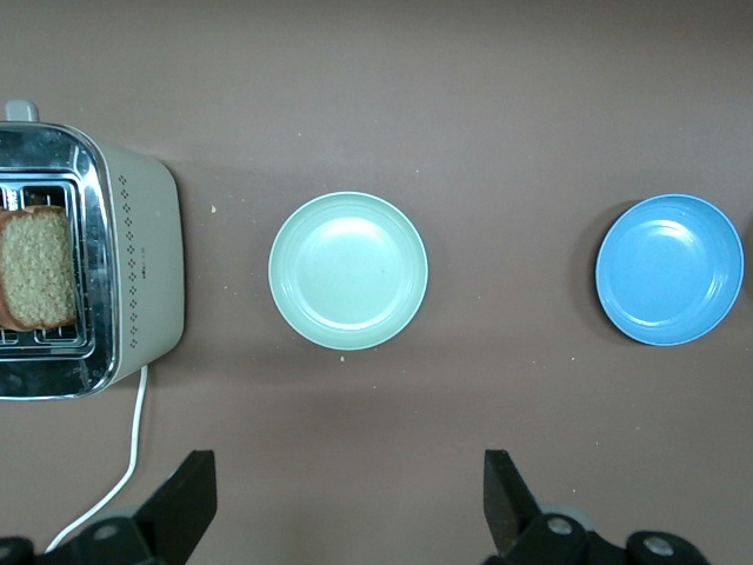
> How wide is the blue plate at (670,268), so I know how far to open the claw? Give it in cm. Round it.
20 centimetres.
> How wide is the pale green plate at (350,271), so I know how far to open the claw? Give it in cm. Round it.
20 centimetres.
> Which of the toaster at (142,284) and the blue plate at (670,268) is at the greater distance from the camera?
The blue plate.
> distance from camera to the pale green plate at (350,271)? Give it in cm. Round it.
59 centimetres.
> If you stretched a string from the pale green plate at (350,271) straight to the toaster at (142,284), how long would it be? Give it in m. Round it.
0.24 metres.
